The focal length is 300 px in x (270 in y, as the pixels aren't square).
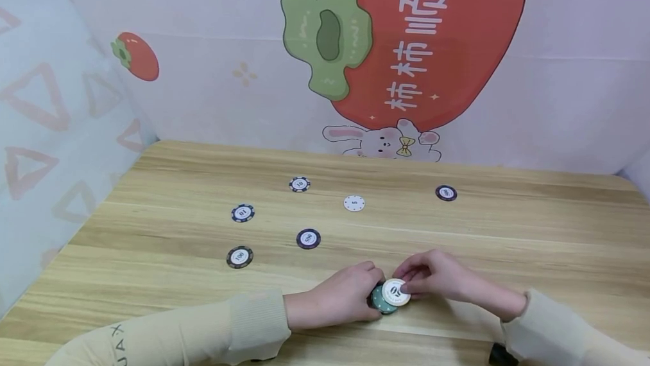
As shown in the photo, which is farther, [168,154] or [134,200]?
[168,154]

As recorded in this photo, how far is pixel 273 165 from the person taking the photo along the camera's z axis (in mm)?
615

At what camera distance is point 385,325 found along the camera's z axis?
416 millimetres

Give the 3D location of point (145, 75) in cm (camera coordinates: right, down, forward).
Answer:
(-31.6, -21.3, 54.5)

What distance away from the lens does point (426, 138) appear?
57.1cm

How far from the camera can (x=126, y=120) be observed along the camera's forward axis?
607mm

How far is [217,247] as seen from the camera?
0.500 metres

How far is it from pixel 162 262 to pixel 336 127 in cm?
38.3

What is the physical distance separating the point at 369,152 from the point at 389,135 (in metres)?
0.063

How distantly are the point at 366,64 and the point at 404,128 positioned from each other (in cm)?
15.7

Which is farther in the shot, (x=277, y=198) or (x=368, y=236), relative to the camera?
(x=277, y=198)

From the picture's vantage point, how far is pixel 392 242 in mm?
501

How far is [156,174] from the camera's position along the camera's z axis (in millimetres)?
610

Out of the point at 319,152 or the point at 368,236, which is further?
the point at 319,152

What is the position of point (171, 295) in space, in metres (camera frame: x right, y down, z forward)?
(-0.215, 0.176, 0.454)

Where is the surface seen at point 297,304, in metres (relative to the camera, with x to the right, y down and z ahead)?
(-0.029, 0.146, 0.341)

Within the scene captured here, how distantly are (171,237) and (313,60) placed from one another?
393mm

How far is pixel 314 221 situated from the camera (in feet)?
1.737

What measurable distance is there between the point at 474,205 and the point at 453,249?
113 mm

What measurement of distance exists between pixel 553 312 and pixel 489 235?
21.0cm

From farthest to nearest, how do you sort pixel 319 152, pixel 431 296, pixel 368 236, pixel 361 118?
pixel 319 152 > pixel 361 118 > pixel 368 236 > pixel 431 296

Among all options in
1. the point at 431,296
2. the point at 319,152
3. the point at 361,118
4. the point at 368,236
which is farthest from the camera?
the point at 319,152

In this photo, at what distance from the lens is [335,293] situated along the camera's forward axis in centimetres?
35.8
